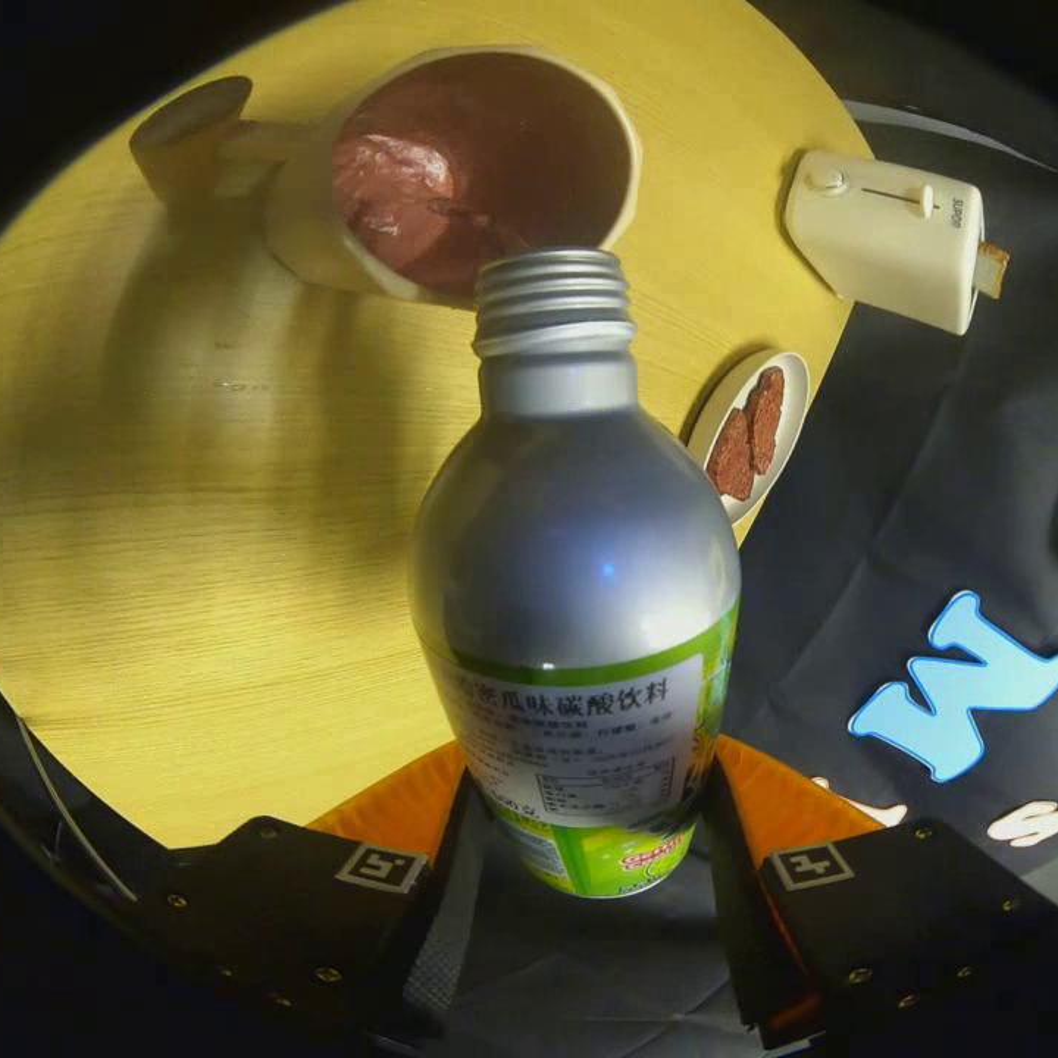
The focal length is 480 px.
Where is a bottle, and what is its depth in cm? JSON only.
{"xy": [573, 534], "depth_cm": 6.9}
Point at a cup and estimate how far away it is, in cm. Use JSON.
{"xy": [391, 222], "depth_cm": 14.0}
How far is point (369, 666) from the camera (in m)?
0.291
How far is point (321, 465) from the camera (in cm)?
20.1
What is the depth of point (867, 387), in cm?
57.7
